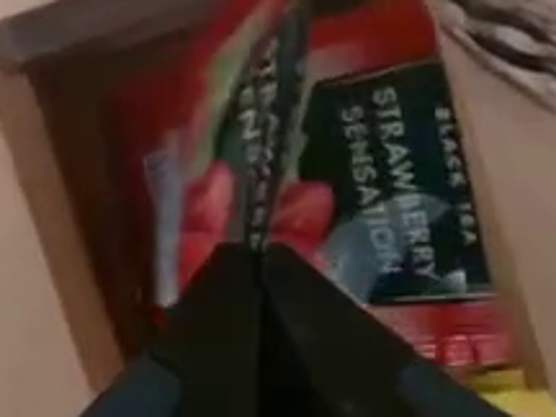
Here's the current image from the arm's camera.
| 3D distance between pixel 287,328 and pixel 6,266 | 0.125m |
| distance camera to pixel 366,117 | 0.130m |
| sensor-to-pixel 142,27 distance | 0.120m |
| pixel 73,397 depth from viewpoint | 0.196m |
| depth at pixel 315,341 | 0.080m |
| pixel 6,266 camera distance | 0.191m |
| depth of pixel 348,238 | 0.132m |
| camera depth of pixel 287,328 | 0.083m |
